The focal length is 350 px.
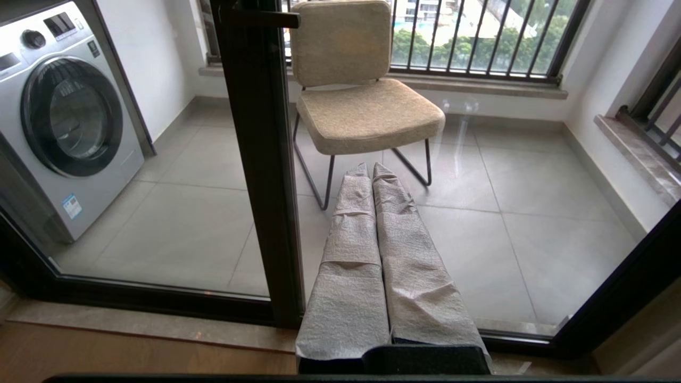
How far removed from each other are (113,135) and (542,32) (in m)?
2.327

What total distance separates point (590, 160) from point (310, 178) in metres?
1.560

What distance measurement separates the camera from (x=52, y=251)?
4.495ft

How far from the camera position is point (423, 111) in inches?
64.12

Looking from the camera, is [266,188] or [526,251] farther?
[526,251]

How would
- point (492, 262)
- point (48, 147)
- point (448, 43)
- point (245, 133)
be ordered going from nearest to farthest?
point (245, 133)
point (48, 147)
point (492, 262)
point (448, 43)

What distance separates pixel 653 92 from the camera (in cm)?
165.5

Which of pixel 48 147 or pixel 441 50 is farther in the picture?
pixel 441 50

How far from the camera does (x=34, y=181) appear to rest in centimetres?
124.2

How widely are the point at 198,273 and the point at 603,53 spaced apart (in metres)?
2.371

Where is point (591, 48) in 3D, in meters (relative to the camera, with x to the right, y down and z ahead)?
(1.390, -0.889, 1.934)

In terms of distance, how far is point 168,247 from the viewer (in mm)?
1550

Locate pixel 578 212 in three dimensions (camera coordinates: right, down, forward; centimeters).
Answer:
(115.2, 3.3, 170.9)

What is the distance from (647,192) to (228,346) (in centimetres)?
184.9

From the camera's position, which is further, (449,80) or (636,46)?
(449,80)

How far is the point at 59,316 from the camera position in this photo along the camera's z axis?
4.145ft

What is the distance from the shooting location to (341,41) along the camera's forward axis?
172.9 cm

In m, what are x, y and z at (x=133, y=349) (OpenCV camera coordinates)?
(-0.722, 0.492, 1.189)

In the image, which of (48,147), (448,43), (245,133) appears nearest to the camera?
(245,133)

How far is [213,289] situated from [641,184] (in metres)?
1.925

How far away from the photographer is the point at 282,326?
1.249m

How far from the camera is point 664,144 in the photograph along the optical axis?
1.562 m

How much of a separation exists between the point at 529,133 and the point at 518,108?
0.173 m
